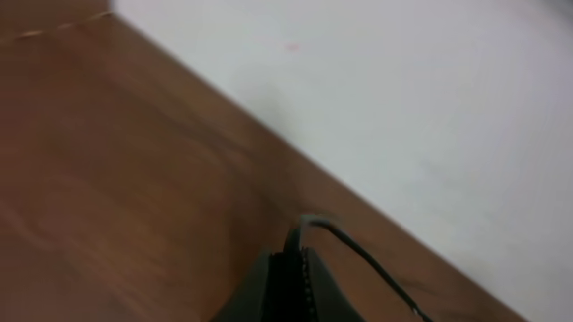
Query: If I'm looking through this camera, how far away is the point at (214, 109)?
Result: 52.2 centimeters, roughly.
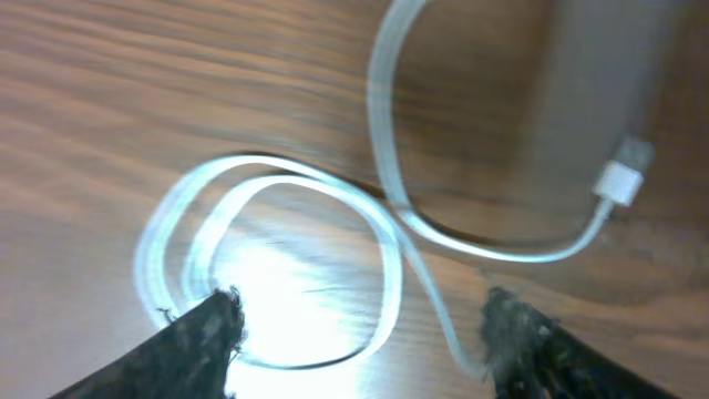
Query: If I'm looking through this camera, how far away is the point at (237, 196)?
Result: 15.6 centimeters, roughly.
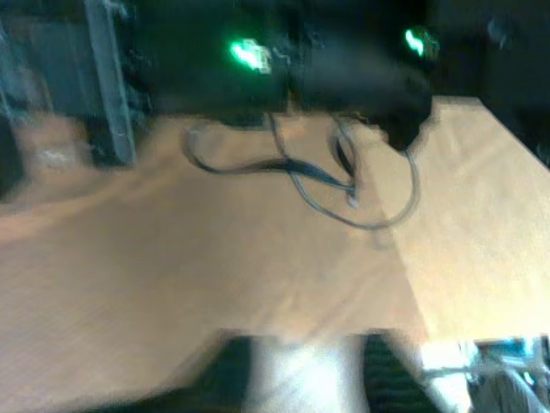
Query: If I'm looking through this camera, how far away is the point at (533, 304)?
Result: 67.5 centimeters, roughly.
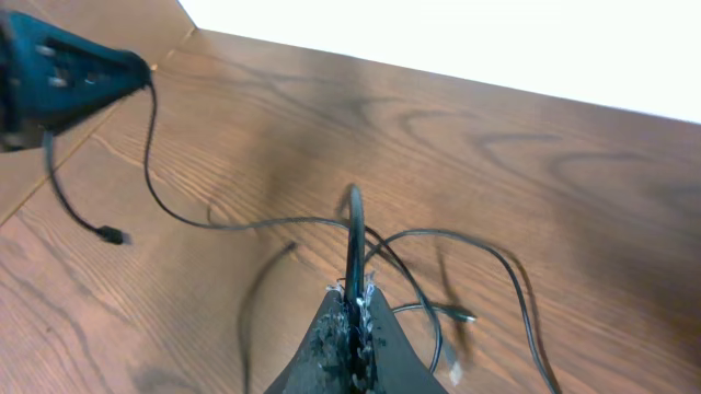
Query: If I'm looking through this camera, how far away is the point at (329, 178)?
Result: 50.3 centimeters, roughly.
